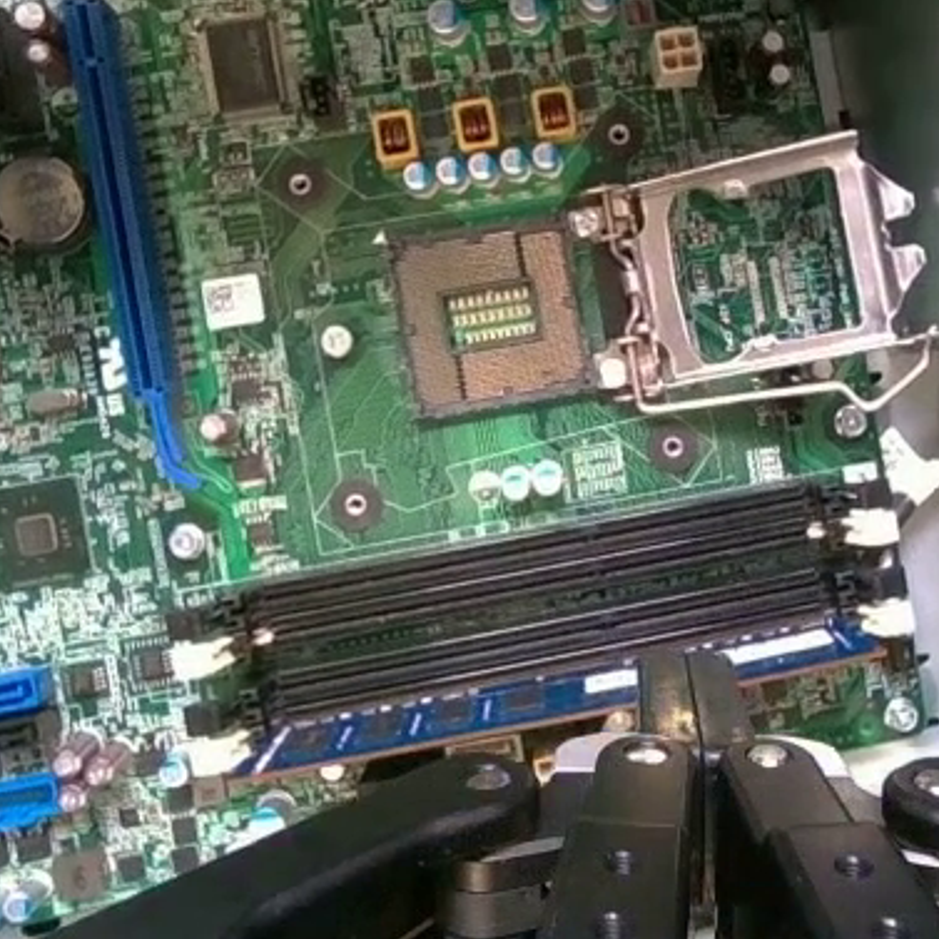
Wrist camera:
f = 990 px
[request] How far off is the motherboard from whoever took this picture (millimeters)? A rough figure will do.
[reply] 228
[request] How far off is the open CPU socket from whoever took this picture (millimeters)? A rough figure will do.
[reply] 231
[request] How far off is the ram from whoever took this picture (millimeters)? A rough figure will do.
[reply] 209
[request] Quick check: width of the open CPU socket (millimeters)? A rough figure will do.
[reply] 40
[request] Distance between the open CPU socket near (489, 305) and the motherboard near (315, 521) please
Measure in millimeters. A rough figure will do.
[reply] 65
